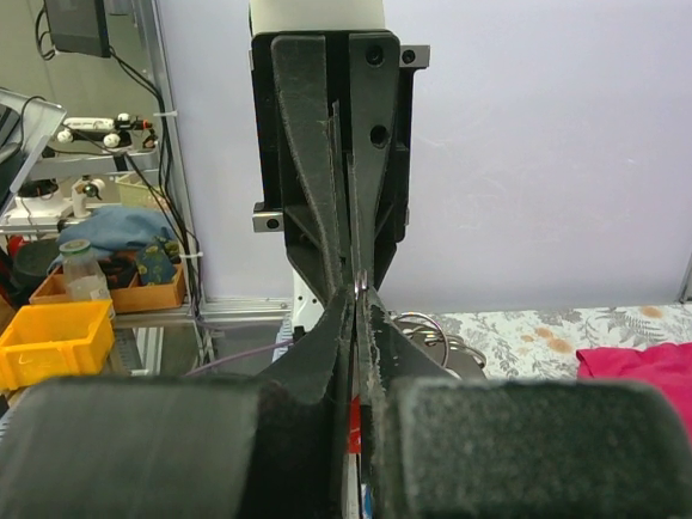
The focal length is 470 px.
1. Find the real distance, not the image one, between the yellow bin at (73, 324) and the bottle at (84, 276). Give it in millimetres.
81 mm
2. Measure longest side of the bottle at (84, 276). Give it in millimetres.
102 mm
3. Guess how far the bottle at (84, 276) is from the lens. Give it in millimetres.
797 mm
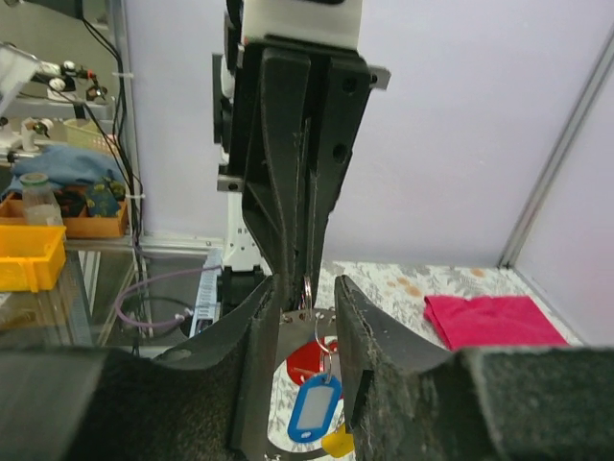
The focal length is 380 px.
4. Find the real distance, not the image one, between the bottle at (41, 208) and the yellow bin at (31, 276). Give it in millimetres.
157 mm
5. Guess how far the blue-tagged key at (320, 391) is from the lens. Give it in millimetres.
177 mm
